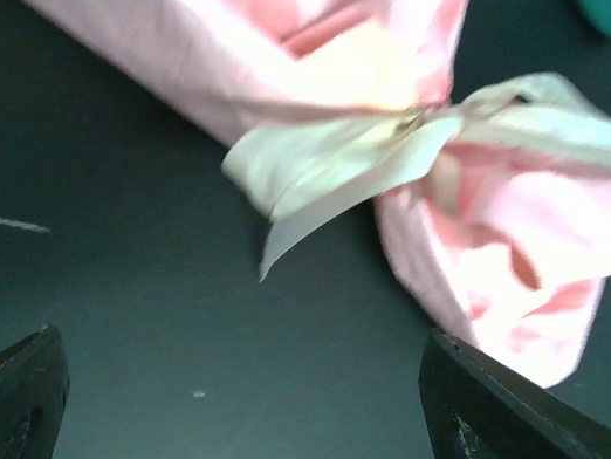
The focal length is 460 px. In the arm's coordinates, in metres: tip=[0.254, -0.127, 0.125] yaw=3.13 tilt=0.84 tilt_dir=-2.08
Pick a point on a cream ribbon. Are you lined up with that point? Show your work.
Cream ribbon: at (303, 173)
Where the gripper would land, going straight down: (118, 339)
Error right in the picture ≈ 0.042 m
Error up in the picture ≈ 0.058 m
Picture right, in the arm's axes = (cos(yaw), sin(yaw)) = (cos(3.13), sin(3.13)) = (-1.000, 0.012)
Picture up, in the arm's axes = (-sin(yaw), cos(yaw)) = (-0.012, -1.000)
Move = error right × picture right + error up × picture up = 0.042 × (-1.000, 0.012) + 0.058 × (-0.012, -1.000) = (-0.043, -0.057) m
New position = tip + move = (0.254, -0.127) + (-0.043, -0.057) = (0.211, -0.184) m
Distance to move = √((-0.043)² + (-0.057)²) = 0.071 m
Lined up (within 0.02 m)? 0.071 ≥ 0.02, so no
